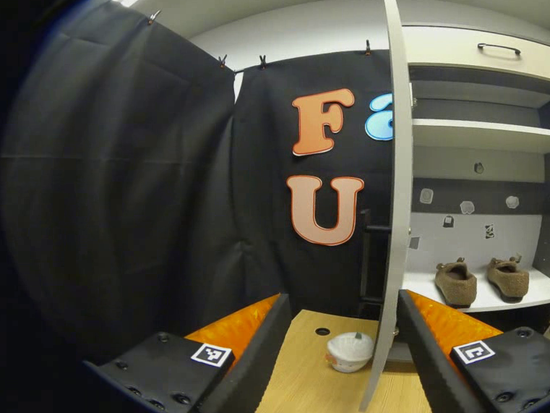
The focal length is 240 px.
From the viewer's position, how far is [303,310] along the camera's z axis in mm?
969

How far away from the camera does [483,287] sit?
1.349 feet

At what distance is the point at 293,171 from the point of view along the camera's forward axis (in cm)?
98.0

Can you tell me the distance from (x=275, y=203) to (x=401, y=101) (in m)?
0.881

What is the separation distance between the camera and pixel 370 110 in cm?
80.8

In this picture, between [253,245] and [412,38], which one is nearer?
[412,38]

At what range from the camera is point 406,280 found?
1.870 feet

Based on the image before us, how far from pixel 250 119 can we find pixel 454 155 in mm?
939

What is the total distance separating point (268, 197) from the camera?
3.495 ft

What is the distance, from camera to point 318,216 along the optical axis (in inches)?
36.69

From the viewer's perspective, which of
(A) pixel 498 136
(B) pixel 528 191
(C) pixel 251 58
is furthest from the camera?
(C) pixel 251 58

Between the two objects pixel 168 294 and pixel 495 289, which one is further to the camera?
pixel 168 294

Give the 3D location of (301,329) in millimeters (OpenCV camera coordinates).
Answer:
(70, 558, 805)

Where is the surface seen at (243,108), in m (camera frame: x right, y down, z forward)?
(-0.196, -0.568, 1.118)

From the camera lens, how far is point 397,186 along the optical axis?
17.6cm

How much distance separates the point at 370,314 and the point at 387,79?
1190 millimetres

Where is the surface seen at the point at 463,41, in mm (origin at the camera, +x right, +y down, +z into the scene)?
(405, -452, 266)

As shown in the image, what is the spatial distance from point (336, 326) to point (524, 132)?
3.219ft

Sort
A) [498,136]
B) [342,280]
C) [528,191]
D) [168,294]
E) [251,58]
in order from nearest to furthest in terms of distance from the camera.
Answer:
[498,136], [528,191], [168,294], [342,280], [251,58]

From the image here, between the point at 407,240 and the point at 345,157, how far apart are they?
750 millimetres

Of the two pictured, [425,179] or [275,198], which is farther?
[275,198]

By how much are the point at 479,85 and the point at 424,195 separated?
1.468 ft

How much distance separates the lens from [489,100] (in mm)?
418
